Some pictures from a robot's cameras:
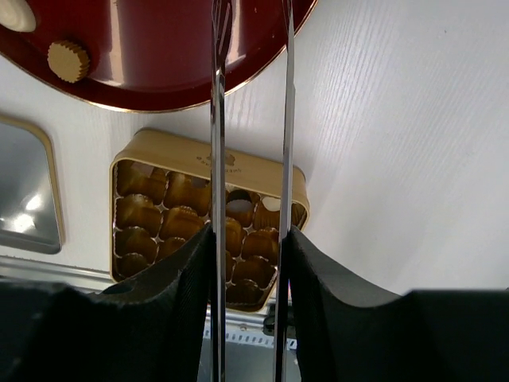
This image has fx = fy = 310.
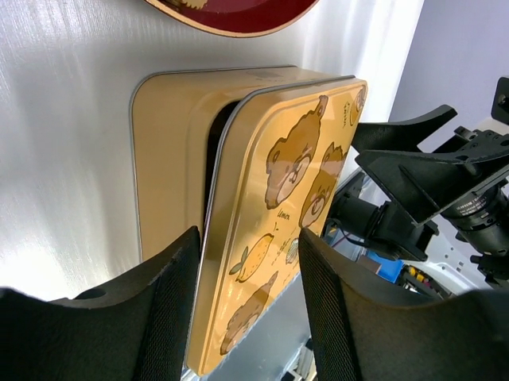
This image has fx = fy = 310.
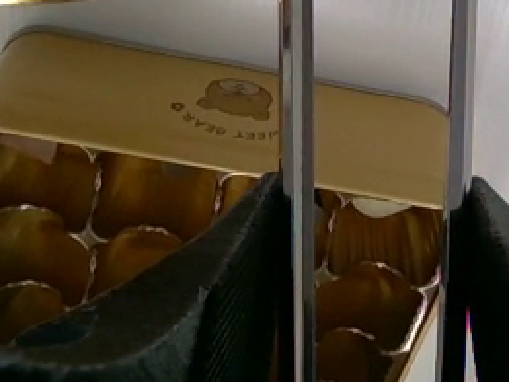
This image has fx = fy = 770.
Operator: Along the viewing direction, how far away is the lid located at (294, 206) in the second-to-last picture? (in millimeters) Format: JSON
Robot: {"estimate_mm": 193}
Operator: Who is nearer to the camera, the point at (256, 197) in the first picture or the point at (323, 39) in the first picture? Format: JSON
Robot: {"estimate": "point at (323, 39) in the first picture"}
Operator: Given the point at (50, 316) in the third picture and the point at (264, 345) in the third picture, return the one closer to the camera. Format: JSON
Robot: {"estimate": "point at (264, 345) in the third picture"}
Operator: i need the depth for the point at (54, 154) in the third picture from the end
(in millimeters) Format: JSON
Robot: {"estimate_mm": 323}
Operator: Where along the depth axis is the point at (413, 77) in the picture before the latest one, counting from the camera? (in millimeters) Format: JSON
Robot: {"estimate_mm": 666}
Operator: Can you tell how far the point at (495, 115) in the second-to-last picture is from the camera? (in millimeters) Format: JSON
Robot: {"estimate_mm": 296}
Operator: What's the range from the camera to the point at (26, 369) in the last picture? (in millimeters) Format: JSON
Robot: {"estimate_mm": 48}
